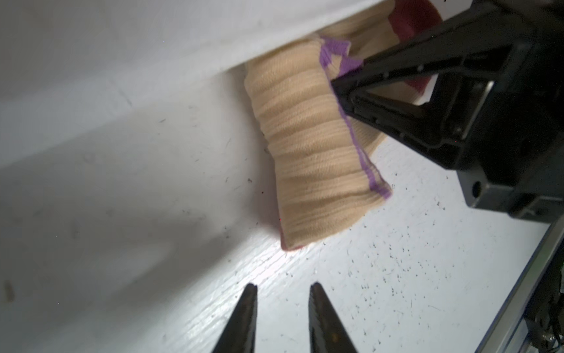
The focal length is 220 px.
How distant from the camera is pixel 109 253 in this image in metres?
0.10

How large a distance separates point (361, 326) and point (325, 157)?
5.38 inches

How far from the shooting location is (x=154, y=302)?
0.11 m

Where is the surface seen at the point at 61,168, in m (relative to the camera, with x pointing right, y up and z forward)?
(-0.092, 0.003, 0.092)

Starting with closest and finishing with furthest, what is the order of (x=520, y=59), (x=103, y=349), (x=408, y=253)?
(x=520, y=59), (x=103, y=349), (x=408, y=253)

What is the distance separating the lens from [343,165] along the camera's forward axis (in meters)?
0.10

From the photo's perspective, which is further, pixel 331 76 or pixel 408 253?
pixel 408 253

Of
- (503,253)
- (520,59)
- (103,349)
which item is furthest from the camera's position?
(503,253)

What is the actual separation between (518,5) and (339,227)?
11.5 centimetres

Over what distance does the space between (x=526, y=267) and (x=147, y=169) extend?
0.42 metres

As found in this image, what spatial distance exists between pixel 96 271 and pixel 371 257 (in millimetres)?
166

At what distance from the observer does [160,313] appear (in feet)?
0.37

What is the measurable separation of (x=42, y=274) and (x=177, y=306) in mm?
56

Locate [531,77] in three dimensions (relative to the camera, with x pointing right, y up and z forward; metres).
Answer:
(0.097, 0.036, 0.084)

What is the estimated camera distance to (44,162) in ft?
0.29

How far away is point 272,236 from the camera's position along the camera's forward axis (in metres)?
0.13

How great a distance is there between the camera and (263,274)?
13.3 centimetres

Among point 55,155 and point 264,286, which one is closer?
point 55,155

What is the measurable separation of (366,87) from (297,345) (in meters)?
0.15

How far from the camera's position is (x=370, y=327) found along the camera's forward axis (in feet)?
0.56

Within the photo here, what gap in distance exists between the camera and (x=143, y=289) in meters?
0.11

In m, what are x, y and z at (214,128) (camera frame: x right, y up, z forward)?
(-0.035, 0.023, 0.113)
